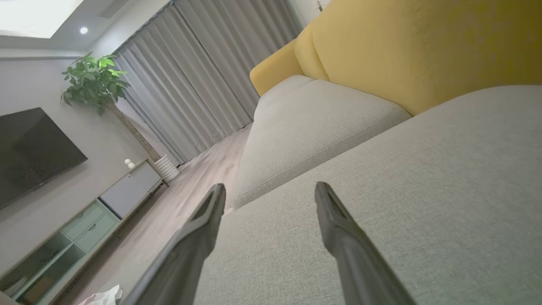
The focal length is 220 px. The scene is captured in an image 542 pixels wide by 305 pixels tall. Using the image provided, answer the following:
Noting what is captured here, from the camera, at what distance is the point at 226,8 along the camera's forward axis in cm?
321.6

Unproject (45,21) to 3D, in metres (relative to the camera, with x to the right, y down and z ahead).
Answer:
(-2.404, -1.403, 2.291)

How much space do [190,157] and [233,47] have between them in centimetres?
196.2

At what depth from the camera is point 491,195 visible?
20.0 cm

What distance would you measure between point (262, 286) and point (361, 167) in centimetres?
22.9

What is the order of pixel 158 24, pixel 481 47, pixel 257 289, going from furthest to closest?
pixel 158 24 > pixel 481 47 > pixel 257 289

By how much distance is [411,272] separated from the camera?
179 millimetres

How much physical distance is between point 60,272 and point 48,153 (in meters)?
1.178

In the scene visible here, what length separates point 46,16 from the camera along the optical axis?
225.0 centimetres

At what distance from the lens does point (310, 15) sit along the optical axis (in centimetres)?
248.3

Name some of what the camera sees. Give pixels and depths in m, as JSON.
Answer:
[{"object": "garment", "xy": [100, 302], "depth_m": 0.380}]

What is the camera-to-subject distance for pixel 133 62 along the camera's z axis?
345.9 centimetres

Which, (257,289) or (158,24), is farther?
(158,24)

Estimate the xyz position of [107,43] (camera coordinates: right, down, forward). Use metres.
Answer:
(-2.427, -1.621, 3.302)

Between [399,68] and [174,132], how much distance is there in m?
3.826

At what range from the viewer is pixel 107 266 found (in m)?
1.728

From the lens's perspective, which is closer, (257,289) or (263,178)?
(257,289)

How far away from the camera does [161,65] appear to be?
347.7 centimetres
